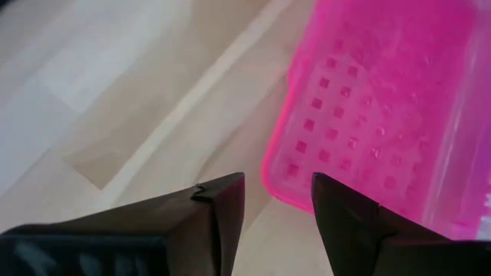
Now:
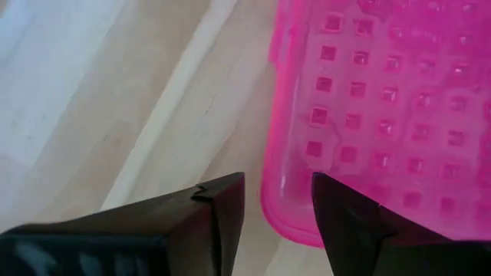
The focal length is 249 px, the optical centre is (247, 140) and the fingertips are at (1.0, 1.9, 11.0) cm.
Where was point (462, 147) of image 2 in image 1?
[399, 168]
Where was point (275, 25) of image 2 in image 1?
[294, 55]
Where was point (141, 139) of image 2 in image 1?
[171, 116]
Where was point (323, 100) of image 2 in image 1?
[314, 114]
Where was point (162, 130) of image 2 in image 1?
[191, 111]
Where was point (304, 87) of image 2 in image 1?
[303, 103]
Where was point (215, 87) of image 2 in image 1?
[239, 87]
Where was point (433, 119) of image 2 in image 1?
[384, 145]
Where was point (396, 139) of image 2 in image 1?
[357, 152]
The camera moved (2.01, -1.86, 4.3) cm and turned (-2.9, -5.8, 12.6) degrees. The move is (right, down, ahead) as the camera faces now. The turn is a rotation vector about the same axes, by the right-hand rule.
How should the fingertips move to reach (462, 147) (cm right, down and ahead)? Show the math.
In image 1: (399, 168)
Lens distortion: small
Without the rotation = (399, 168) rotated by (2.9, 5.8, -12.6) degrees = (437, 118)
Shift in y = 118 - 147 = -29 px
Pixels from centre = 118 - 140 = -22 px
Depth = (focal length * move down - pixels from centre * move ahead) / shift = (249 * (-1.86) - (-22) * 4.3) / (-29) = (-463.14 - (-94.6)) / (-29) = -368.54 / (-29) = 12.7 cm
Right of the camera = (x - centre x) * depth / focal length = (462 - 247) * 12.7 / 249 = 11.0 cm
Down from the camera = (y - centre y) * depth / focal length = (147 - 140) * 12.7 / 249 = 0.4 cm
Offset = (right, down, depth) - fingertips = (11.0, 0.4, 12.7) - (1.0, 1.9, 11.0) = (10.0, -1.5, 1.7) cm
Is that point where the fingertips would close? no
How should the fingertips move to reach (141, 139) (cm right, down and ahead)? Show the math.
In image 1: (171, 116)
Lens distortion: small
Without the rotation = (171, 116) rotated by (2.9, 5.8, -12.6) degrees = (193, 118)
Shift in x = 193 - 141 = 52 px
Pixels from centre = 193 - 247 = -54 px
Depth = (focal length * move right - pixels from centre * move ahead) / shift = (249 * 2.01 - (-54) * 4.3) / 52 = (500.49 - (-232.2)) / 52 = 732.69 / 52 = 14.1 cm
Right of the camera = (x - centre x) * depth / focal length = (141 - 247) * 14.1 / 249 = -6.0 cm
Down from the camera = (y - centre y) * depth / focal length = (139 - 140) * 14.1 / 249 = -0.1 cm
Offset = (right, down, depth) - fingertips = (-6.0, -0.1, 14.1) - (1.0, 1.9, 11.0) = (-7.0, -2.0, 3.1) cm
Is that point where the fingertips would close? no
